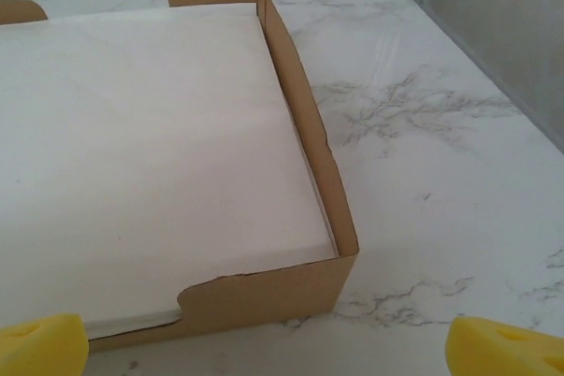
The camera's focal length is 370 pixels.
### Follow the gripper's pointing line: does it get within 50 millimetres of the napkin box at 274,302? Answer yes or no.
yes

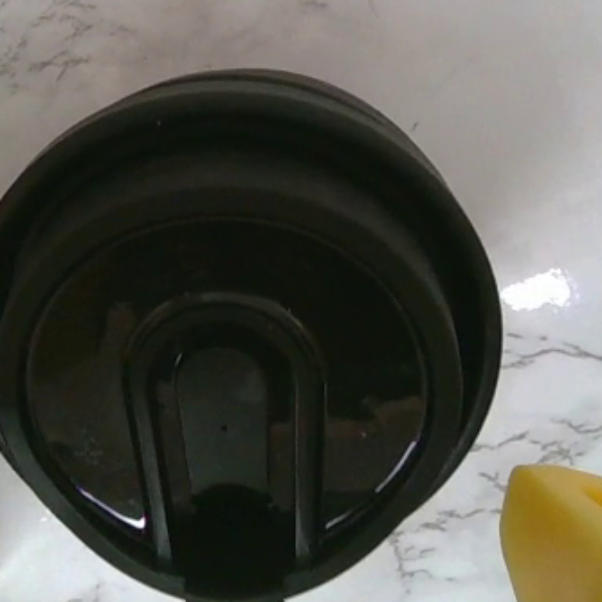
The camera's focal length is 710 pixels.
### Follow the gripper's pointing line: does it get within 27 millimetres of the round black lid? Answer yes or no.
yes

